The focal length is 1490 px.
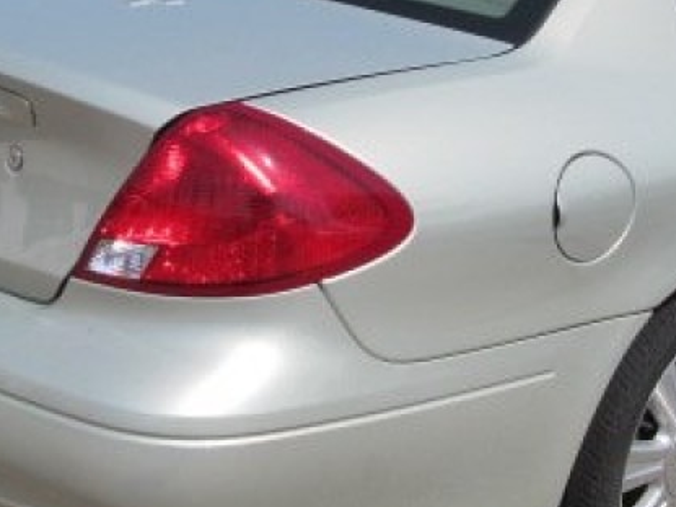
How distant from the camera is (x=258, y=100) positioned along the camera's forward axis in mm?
2373

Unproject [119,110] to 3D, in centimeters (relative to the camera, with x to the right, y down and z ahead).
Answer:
(-35, -23, 237)

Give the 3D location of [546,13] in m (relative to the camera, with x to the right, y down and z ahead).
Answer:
(0.39, -0.45, 2.77)

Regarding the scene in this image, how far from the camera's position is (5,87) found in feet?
8.18

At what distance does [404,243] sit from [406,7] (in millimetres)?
672

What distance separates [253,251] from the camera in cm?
231

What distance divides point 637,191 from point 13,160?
109 cm

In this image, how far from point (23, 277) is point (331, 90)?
1.93 feet

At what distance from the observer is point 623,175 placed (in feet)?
8.66

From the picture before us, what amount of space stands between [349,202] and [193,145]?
259 mm

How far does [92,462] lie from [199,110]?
56 cm

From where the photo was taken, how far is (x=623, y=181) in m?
2.64

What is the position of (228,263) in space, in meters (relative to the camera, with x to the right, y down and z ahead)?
(-0.17, 0.01, 2.32)

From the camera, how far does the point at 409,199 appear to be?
2.37m

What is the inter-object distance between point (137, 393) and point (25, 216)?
399mm

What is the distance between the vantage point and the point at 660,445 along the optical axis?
2.96 meters

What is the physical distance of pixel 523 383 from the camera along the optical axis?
2558mm

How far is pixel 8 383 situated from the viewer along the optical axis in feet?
7.80
